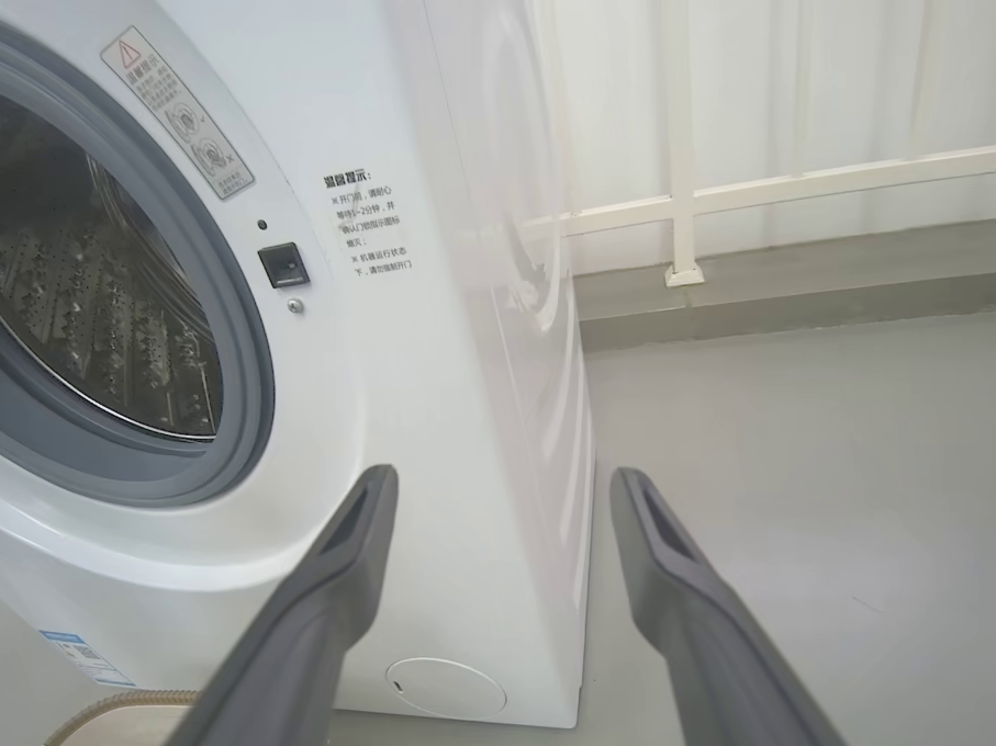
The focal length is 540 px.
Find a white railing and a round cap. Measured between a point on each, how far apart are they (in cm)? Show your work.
White railing: at (828, 176), depth: about 86.1 cm
Round cap: at (445, 689), depth: about 43.9 cm
Difference across the image: about 84.3 cm
Depth difference = 86.1 - 43.9 = 42.2 cm
Straight-line distance = sqrt(difference across the image^2 + depth difference^2) = sqrt(84.3^2 + 42.2^2) = 94.3 cm
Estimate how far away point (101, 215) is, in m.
0.559
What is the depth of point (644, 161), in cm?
92.8
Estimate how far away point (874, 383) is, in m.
0.769
